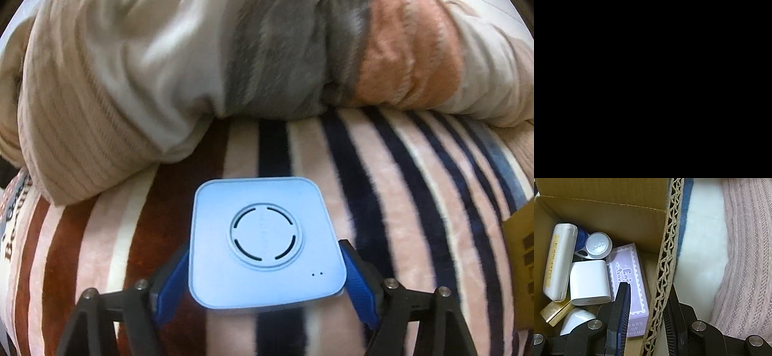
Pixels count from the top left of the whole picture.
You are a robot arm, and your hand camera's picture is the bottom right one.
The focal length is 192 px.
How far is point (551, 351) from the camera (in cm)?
6.2
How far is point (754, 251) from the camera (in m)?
0.172
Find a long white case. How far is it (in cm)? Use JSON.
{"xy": [559, 262], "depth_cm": 18.6}
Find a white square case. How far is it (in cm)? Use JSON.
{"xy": [588, 282], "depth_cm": 19.0}
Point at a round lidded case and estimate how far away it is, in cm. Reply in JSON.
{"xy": [597, 244], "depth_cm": 21.0}
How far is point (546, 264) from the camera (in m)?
0.196
